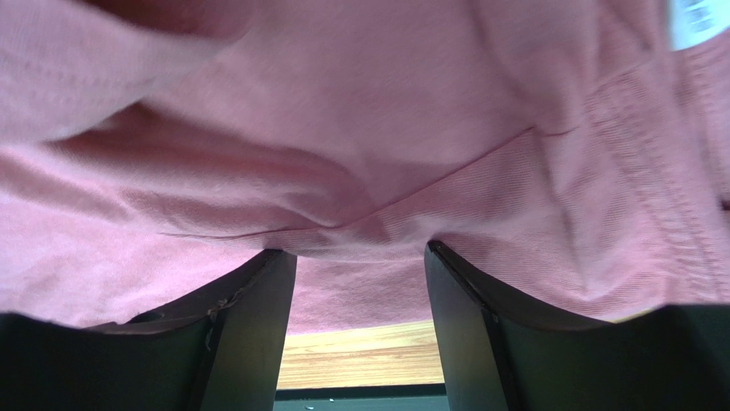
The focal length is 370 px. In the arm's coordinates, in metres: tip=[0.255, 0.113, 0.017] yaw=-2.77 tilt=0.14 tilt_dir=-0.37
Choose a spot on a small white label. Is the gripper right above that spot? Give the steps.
Small white label: pixel (696, 26)
Where the gripper would land: (358, 246)
Gap right in the picture: about 0.079 m
Gap up in the picture: about 0.086 m
Picture right, in the arm's axes = (cos(yaw), sin(yaw)) = (cos(-2.77), sin(-2.77)) = (-0.932, -0.363)
Picture up, in the arm's axes = (-sin(yaw), cos(yaw)) = (0.363, -0.932)
Move = gap right * picture right + gap up * picture up = 0.079 * (-0.932, -0.363) + 0.086 * (0.363, -0.932) = (-0.042, -0.109) m
Goal = tip + move = (0.255, 0.113) + (-0.042, -0.109) = (0.213, 0.004) m
Length of the move = sqrt((-0.042)^2 + (-0.109)^2) = 0.117 m
Lined up (within 0.02 m)? 0.117 >= 0.02, so no
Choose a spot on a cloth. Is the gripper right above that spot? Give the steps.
Cloth: pixel (333, 130)
Where the gripper would land: (358, 246)
Gap right in the picture: about -0.006 m
Gap up in the picture: about 0.056 m
Picture right, in the arm's axes = (cos(yaw), sin(yaw)) = (cos(-2.77), sin(-2.77)) = (-0.932, -0.363)
Picture up, in the arm's axes = (-sin(yaw), cos(yaw)) = (0.363, -0.932)
Move = gap right * picture right + gap up * picture up = -0.006 * (-0.932, -0.363) + 0.056 * (0.363, -0.932) = (0.026, -0.050) m
Goal = tip + move = (0.255, 0.113) + (0.026, -0.050) = (0.281, 0.063) m
Length of the move = sqrt(0.026^2 + (-0.050)^2) = 0.056 m
Lined up (within 0.02 m)? 0.056 >= 0.02, so no
